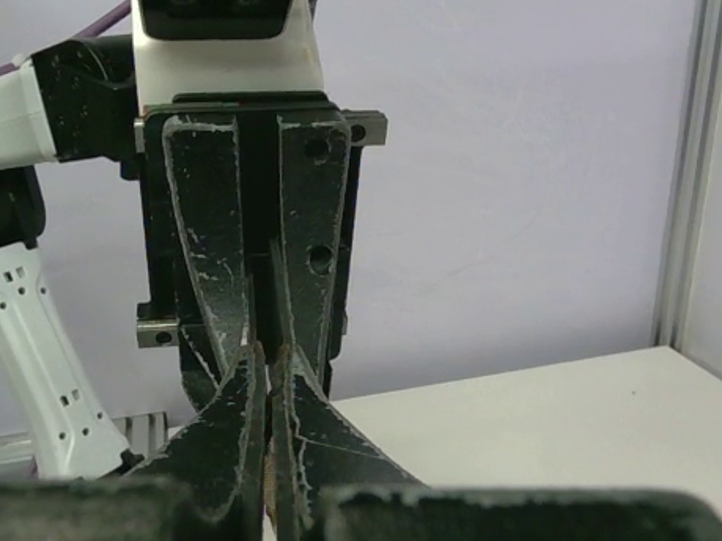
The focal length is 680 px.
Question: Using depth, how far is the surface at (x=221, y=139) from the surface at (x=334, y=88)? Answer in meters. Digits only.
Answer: 0.624

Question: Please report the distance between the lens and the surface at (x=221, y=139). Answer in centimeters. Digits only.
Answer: 18.9

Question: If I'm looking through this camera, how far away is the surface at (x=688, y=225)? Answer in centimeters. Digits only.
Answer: 96.4

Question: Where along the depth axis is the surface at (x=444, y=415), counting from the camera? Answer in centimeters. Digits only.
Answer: 84.7

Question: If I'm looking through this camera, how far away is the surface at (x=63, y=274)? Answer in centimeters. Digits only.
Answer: 77.1

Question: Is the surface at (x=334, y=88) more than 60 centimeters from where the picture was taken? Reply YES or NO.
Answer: YES

